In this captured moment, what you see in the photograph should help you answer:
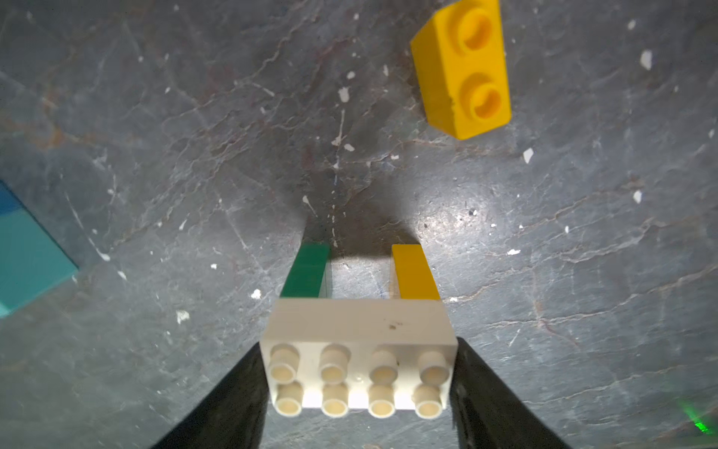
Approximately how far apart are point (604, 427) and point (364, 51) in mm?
288

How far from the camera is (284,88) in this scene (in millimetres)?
103

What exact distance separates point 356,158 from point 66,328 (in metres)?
0.212

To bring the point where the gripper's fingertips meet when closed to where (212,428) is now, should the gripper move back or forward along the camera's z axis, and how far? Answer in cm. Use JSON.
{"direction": "back", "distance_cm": 3.7}

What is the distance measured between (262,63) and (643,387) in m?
0.291

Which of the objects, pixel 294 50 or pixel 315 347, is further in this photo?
pixel 294 50

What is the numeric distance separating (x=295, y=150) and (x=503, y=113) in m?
0.081

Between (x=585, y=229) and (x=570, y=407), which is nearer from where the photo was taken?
(x=585, y=229)

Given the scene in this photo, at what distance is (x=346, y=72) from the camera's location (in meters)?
0.101

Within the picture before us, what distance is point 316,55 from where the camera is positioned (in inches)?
3.88

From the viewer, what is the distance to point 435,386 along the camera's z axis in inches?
3.08

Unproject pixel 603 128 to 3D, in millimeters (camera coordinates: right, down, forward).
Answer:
(104, -34, 107)

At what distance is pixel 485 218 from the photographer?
12.4cm

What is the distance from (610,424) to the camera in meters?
0.184

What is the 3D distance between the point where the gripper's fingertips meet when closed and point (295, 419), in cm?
14.3

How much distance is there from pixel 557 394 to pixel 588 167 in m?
0.152

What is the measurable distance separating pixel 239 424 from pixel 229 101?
0.359 feet

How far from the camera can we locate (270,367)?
0.076 meters

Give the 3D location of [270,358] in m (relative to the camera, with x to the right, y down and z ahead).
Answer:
(-0.027, 0.041, 0.077)

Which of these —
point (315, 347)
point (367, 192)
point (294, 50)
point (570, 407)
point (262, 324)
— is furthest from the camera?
point (570, 407)

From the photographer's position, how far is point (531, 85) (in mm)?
101

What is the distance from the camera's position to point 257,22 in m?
0.095

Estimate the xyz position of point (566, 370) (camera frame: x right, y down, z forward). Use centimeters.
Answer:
(13.6, 9.5, 16.3)

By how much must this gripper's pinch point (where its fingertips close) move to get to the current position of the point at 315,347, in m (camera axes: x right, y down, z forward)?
(-0.013, -0.013, -0.020)

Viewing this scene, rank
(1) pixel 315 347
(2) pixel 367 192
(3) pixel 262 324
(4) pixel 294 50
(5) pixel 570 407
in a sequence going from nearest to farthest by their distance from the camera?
(1) pixel 315 347, (4) pixel 294 50, (2) pixel 367 192, (3) pixel 262 324, (5) pixel 570 407

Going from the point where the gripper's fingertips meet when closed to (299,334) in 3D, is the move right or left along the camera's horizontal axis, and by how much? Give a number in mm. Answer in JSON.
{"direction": "left", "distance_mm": 18}

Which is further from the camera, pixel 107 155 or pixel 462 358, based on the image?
pixel 107 155
